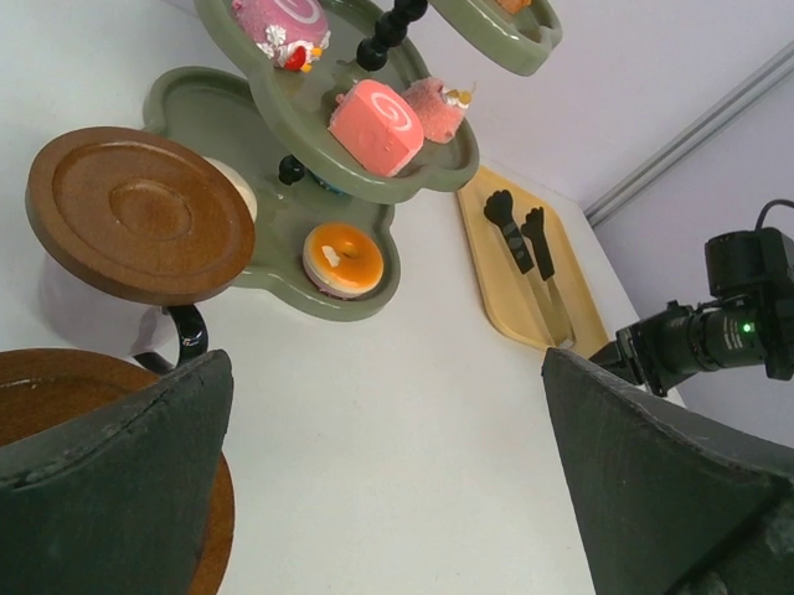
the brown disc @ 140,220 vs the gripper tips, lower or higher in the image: Higher.
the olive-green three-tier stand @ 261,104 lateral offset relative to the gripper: Left by 78 mm.
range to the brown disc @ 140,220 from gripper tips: 182 mm.
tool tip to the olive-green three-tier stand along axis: 217 mm.
